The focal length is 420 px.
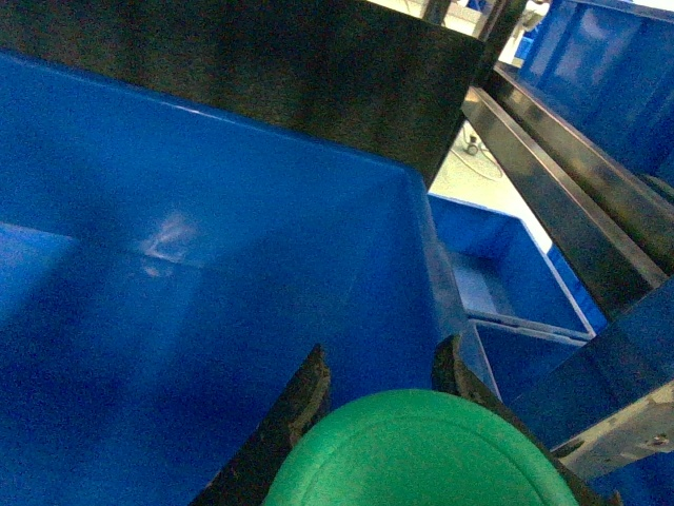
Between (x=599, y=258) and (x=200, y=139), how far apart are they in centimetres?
34.8

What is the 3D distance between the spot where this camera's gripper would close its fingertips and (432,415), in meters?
0.036

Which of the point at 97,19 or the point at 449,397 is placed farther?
the point at 97,19

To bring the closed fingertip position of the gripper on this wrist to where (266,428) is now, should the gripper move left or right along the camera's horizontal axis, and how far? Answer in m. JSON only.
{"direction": "left", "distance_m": 0.021}

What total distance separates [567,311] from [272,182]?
0.790 metres

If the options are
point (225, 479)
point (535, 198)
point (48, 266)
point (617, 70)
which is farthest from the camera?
point (617, 70)

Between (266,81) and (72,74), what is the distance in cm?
14.5

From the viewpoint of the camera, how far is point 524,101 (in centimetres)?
61.1

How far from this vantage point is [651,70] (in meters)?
0.511

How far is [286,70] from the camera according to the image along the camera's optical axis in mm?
329

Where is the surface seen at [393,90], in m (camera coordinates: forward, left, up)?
(0.337, -0.041, 0.135)

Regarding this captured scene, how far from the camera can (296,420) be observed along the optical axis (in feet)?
0.214

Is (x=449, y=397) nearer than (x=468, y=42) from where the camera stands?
Yes

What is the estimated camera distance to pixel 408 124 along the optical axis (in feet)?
1.155

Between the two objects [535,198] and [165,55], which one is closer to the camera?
[165,55]

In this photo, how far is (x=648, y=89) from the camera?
0.508m

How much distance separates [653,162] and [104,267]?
2.045ft

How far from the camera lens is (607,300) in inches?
13.22

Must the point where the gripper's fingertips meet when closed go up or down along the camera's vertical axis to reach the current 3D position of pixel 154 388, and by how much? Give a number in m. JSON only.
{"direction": "down", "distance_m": 0.079}

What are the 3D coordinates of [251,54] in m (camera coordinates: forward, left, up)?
(0.323, 0.070, 0.157)

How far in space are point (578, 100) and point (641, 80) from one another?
4.86 inches

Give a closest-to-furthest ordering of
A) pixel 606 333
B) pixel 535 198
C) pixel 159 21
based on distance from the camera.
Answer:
pixel 606 333 < pixel 159 21 < pixel 535 198

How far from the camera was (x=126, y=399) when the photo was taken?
31.3 centimetres

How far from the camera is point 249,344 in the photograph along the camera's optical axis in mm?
375

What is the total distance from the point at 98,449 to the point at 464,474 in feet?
1.001

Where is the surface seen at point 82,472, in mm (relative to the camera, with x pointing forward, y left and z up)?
(272, 169, -140)

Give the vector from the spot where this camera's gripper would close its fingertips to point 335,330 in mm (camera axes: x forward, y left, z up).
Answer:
(307, 16, -47)
